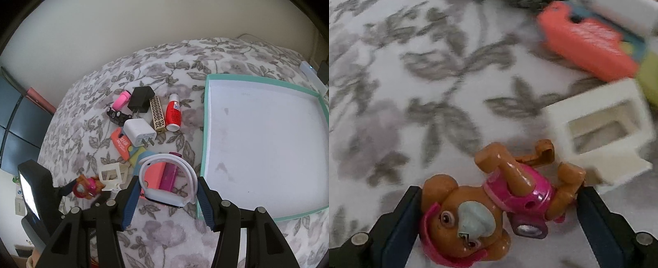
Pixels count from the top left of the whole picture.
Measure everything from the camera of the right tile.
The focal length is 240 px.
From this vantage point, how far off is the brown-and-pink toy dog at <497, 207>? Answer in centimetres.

9.9cm

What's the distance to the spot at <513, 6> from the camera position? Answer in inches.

7.0in

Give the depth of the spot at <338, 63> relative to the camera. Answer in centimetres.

21.1cm

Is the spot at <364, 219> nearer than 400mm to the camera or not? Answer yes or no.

Yes

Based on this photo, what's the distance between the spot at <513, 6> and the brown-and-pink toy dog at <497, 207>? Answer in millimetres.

155mm

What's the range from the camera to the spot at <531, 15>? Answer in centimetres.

17.1cm

